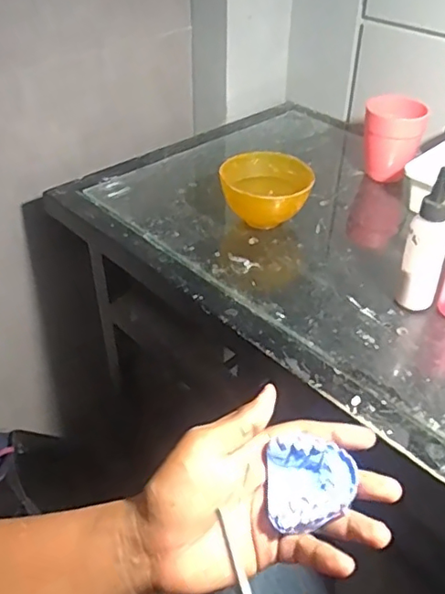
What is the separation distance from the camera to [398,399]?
1.584ft

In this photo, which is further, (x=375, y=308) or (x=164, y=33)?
(x=164, y=33)

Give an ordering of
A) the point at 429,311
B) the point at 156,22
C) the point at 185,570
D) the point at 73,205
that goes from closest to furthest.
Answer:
the point at 185,570 < the point at 429,311 < the point at 73,205 < the point at 156,22

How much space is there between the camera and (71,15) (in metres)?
0.729

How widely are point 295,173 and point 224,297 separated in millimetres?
204

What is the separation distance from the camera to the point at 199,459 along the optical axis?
0.356 meters

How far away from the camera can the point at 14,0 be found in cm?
66.7

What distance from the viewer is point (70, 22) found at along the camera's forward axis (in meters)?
0.733

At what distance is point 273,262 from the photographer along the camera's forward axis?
62.7cm

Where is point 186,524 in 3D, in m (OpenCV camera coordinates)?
(-0.021, 0.136, 0.345)

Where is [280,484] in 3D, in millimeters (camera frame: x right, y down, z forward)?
(39, 123, 373)

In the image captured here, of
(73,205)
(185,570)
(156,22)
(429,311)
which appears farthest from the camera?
(156,22)

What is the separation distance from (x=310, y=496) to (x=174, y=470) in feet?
0.297

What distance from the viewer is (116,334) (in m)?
0.751

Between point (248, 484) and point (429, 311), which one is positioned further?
point (429, 311)

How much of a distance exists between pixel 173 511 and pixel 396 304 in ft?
1.107

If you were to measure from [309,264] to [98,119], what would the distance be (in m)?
0.408

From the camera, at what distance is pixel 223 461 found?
1.211 ft

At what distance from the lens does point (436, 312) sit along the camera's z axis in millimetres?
564

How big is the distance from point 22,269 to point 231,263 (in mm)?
364

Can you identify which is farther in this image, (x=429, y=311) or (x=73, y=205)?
(x=73, y=205)

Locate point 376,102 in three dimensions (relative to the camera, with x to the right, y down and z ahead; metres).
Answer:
(0.207, -0.260, 0.736)

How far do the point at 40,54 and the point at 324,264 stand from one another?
1.514 ft
